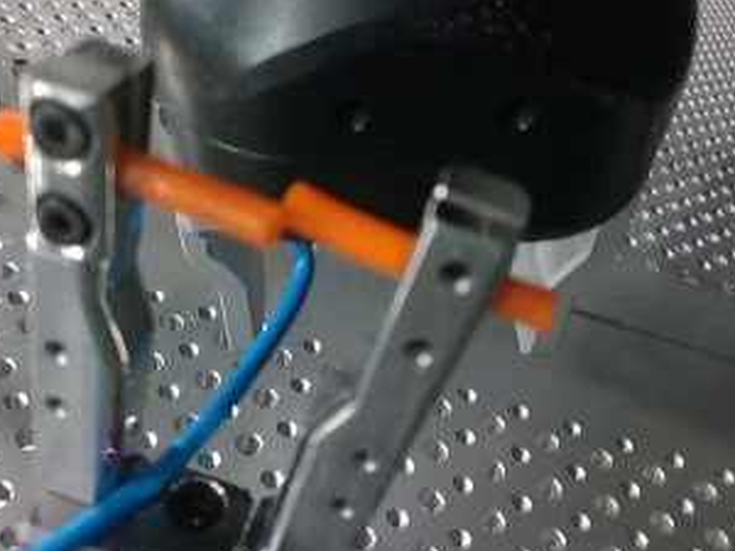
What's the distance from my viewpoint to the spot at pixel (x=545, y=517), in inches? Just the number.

9.6

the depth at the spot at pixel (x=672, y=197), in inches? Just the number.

17.2

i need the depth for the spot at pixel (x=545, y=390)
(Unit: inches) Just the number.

11.4

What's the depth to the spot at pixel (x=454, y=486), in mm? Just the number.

243

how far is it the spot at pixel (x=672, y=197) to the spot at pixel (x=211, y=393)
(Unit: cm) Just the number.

30.8

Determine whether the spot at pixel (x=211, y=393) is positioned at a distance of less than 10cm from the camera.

no

